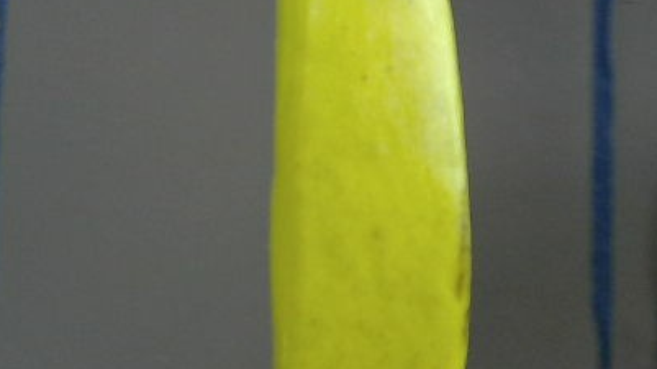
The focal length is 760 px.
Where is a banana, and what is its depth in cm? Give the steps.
Pixel: (369, 241)
Endpoints: (274, 150), (464, 150)
Span in the image = 464 - 274 = 190 px
True span ≈ 3.1 cm
Distance from the camera = focal length * true span / span in the image = 760 * 3.1 / 190 = 12.4 cm
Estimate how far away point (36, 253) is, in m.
0.52
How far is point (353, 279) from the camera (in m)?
0.12
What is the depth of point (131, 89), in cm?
49.5
